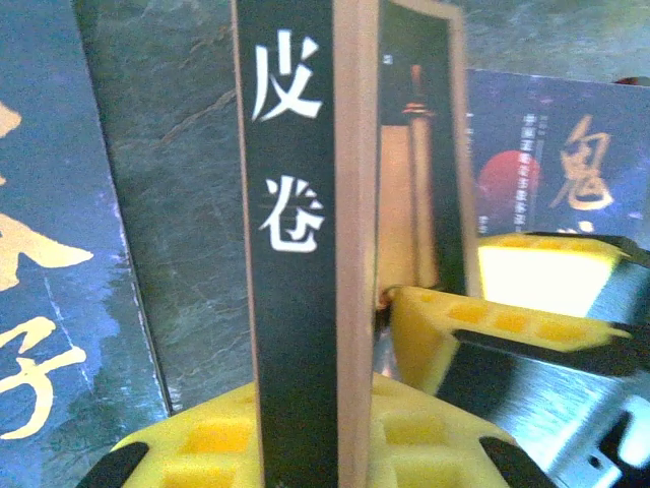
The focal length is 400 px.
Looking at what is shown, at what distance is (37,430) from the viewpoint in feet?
0.381

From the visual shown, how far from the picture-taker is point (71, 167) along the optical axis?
0.362ft

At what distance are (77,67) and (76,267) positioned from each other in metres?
0.055

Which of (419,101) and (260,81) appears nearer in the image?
(260,81)

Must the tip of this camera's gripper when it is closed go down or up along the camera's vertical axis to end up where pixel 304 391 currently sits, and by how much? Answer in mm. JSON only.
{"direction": "up", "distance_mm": 16}

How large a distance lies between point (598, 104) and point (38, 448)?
0.263m

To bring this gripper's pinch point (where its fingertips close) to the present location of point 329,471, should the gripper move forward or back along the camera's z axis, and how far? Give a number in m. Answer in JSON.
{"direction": "back", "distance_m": 0.041}

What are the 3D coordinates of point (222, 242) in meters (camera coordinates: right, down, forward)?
(-0.036, -0.001, 0.148)

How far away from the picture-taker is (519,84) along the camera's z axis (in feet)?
0.580

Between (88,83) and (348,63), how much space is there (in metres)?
0.097

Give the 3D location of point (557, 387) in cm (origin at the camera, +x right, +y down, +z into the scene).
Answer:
(5.3, 3.2, 8.9)

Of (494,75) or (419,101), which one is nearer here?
(419,101)

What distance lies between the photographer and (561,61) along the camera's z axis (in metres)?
0.213

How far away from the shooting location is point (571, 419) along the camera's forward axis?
89 millimetres

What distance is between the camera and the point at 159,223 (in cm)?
13.8

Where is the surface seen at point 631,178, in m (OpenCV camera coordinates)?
(0.161, -0.034, 0.205)

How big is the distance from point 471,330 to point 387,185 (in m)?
0.056

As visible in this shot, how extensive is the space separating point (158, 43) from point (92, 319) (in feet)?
0.301

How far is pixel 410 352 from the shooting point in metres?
0.122

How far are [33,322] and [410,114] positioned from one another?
134 millimetres

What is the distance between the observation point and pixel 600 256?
0.139m

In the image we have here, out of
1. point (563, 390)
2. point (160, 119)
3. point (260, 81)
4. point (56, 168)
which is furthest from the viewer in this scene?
point (160, 119)

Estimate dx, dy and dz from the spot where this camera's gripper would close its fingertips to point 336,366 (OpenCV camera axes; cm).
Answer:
(0.1, -2.0, -4.4)

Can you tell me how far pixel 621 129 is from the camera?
0.197 metres

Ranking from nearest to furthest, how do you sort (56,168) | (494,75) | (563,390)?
(563,390), (56,168), (494,75)

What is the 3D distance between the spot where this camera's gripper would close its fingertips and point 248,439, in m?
0.027

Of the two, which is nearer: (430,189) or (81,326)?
(81,326)
